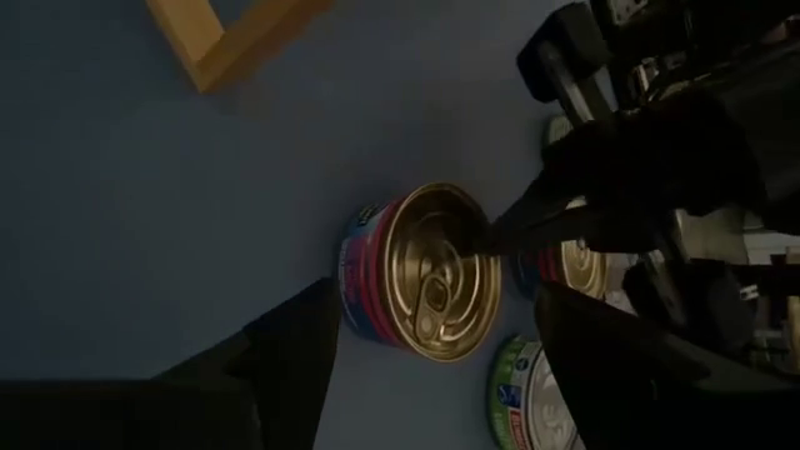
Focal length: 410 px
what sideways move puts the gripper in line with the can at pixel 418,281, in inches?
0.1 left
Along the approach vector, what's the offset from the TCP to the can at pixel 418,281, in inches?
3.1
